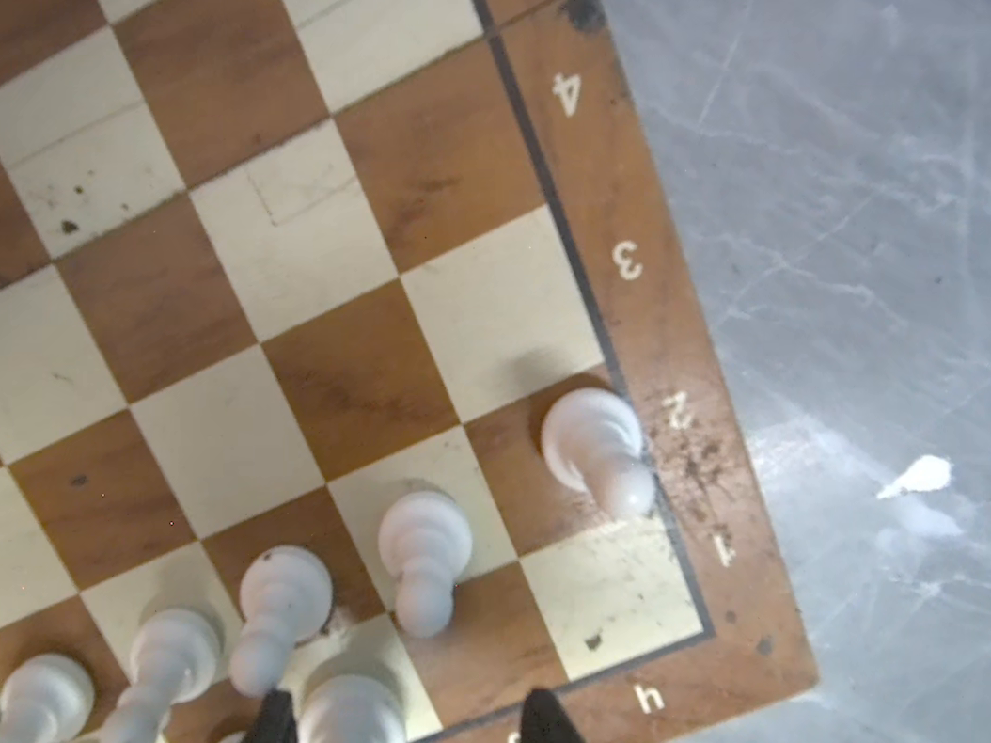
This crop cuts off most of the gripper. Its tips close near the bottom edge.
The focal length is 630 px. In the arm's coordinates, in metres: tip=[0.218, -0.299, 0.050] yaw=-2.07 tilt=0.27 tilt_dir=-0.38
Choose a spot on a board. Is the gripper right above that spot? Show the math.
Board: pixel (142, 230)
Where the gripper would land: (409, 638)
Offset right in the image ≈ -0.043 m
Offset up in the image ≈ 0.069 m
Image right, in the arm's axes = (cos(yaw), sin(yaw)) = (cos(-2.07), sin(-2.07)) = (-0.479, -0.878)
Image up, in the arm's axes = (-sin(yaw), cos(yaw)) = (0.878, -0.479)
Move = offset right * image right + offset up * image up = -0.043 * (-0.479, -0.878) + 0.069 * (0.878, -0.479) = (0.081, 0.005) m
New position = tip + move = (0.218, -0.299) + (0.081, 0.005) = (0.299, -0.294) m
Distance to move = sqrt(0.081^2 + 0.005^2) = 0.081 m
Lined up (within 0.02 m)? 0.081 >= 0.02, so no
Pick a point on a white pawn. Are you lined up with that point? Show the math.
White pawn: pixel (286, 587)
Where the gripper would land: (409, 638)
Offset right in the image ≈ -0.020 m
Offset up in the image ≈ 0.014 m
Image right, in the arm's axes = (cos(yaw), sin(yaw)) = (cos(-2.07), sin(-2.07)) = (-0.479, -0.878)
Image up, in the arm's axes = (-sin(yaw), cos(yaw)) = (0.878, -0.479)
Move = offset right * image right + offset up * image up = -0.020 * (-0.479, -0.878) + 0.014 * (0.878, -0.479) = (0.022, 0.011) m
New position = tip + move = (0.218, -0.299) + (0.022, 0.011) = (0.240, -0.288) m
Distance to move = sqrt(0.022^2 + 0.011^2) = 0.025 m
Lined up (within 0.02 m)? 0.025 >= 0.02, so no
